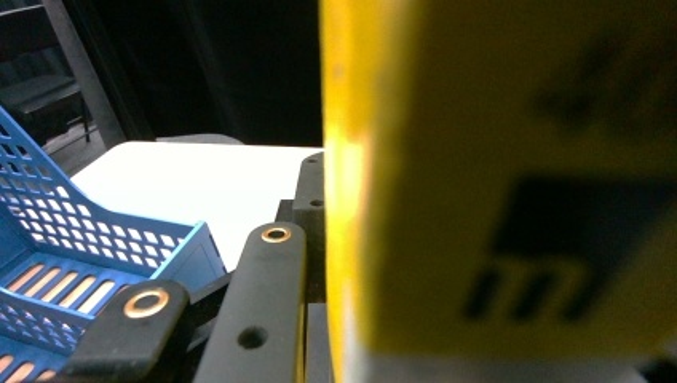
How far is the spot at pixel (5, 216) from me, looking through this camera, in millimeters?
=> 339 mm
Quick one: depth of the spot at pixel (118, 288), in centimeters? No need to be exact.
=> 32 cm
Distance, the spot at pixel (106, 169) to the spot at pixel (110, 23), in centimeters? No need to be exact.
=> 108 cm
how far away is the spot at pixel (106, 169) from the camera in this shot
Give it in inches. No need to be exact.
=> 20 in
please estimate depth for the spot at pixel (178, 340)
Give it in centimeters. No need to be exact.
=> 6 cm
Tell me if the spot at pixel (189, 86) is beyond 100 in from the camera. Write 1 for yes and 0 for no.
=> 0
